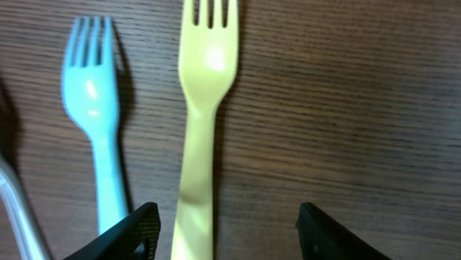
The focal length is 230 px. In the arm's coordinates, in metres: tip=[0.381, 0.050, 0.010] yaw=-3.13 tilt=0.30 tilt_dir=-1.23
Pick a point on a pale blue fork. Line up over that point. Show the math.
Pale blue fork: at (90, 94)
Spot straight below the gripper: (233, 189)
Offset right in the picture: about -0.063 m
Offset up in the picture: about 0.048 m
Picture right, in the arm's axes = (cos(yaw), sin(yaw)) = (cos(-3.13), sin(-3.13)) = (-1.000, -0.012)
Picture up, in the arm's axes = (-sin(yaw), cos(yaw)) = (0.012, -1.000)
Move = offset right * picture right + offset up * picture up = -0.063 * (-1.000, -0.012) + 0.048 * (0.012, -1.000) = (0.064, -0.047) m
New position = tip + move = (0.381, 0.050) + (0.064, -0.047) = (0.445, 0.003) m
Length of the move = sqrt(0.064^2 + (-0.047)^2) = 0.079 m
Lined up already (within 0.02 m)? 0.079 >= 0.02, so no
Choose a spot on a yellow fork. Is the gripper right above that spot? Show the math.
Yellow fork: at (209, 46)
Spot straight below the gripper: (233, 189)
Offset right in the picture: about -0.010 m
Offset up in the picture: about 0.068 m
Picture right, in the arm's axes = (cos(yaw), sin(yaw)) = (cos(-3.13), sin(-3.13)) = (-1.000, -0.012)
Picture up, in the arm's axes = (-sin(yaw), cos(yaw)) = (0.012, -1.000)
Move = offset right * picture right + offset up * picture up = -0.010 * (-1.000, -0.012) + 0.068 * (0.012, -1.000) = (0.011, -0.068) m
New position = tip + move = (0.381, 0.050) + (0.011, -0.068) = (0.392, -0.018) m
Length of the move = sqrt(0.011^2 + (-0.068)^2) = 0.069 m
Lined up (within 0.02 m)? 0.069 >= 0.02, so no
